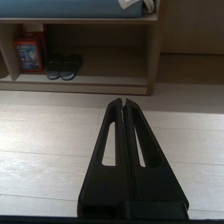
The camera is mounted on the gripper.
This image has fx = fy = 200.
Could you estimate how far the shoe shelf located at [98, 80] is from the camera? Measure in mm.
1190 mm.

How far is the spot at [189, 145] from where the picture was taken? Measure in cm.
93.8 cm.

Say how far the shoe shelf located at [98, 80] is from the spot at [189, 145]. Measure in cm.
60.6 cm.

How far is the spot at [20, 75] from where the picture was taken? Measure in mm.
1222 mm.

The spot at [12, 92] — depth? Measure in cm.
121.3 cm.

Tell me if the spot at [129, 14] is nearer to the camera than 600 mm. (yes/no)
No.

